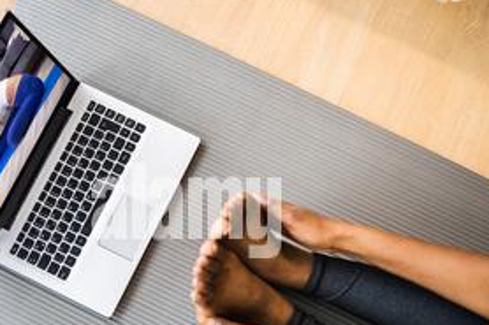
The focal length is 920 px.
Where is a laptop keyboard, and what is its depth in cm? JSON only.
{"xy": [76, 190], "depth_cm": 152.2}
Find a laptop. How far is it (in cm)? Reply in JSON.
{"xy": [50, 171], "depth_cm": 151.9}
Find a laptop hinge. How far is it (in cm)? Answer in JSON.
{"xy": [27, 176], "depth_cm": 148.9}
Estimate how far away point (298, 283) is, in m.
1.511
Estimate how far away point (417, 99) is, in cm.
164.1
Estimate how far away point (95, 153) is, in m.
1.534
